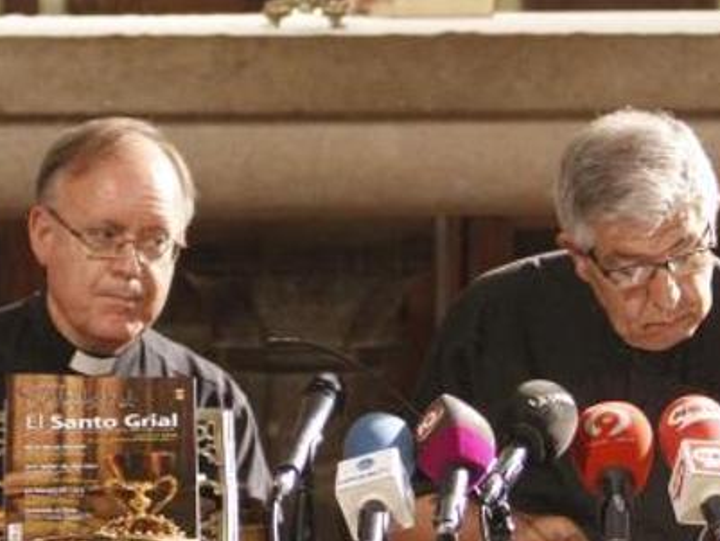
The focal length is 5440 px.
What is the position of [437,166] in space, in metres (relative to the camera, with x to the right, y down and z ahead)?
(0.14, -0.19, 10.01)

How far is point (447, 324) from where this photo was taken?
7353 millimetres

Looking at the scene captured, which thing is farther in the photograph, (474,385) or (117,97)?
(117,97)

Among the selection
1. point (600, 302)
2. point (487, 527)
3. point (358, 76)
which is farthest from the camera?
point (358, 76)

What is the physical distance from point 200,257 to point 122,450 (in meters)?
4.28

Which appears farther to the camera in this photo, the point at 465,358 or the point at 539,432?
the point at 465,358

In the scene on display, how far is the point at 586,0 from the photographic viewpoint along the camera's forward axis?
49.0 ft

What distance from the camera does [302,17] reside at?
10568 millimetres

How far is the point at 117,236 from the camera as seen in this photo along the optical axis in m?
6.95

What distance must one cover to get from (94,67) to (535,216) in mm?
1137

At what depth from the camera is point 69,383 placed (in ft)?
20.6

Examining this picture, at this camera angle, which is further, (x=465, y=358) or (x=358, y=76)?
(x=358, y=76)

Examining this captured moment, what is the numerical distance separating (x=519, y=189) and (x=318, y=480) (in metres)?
0.75

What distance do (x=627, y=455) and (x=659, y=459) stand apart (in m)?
0.94

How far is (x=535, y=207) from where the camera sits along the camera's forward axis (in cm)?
1009

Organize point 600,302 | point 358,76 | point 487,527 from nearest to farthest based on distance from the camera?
point 487,527 < point 600,302 < point 358,76

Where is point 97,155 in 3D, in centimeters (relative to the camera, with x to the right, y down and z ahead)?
(-34, -15, 701)

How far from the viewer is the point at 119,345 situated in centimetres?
704

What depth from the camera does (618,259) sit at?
22.6ft

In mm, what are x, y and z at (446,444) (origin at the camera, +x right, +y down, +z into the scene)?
(96, 194, 6065)

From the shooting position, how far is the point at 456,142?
10.0 metres

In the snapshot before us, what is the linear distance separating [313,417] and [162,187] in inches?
35.9

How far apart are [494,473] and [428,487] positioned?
45.4 inches
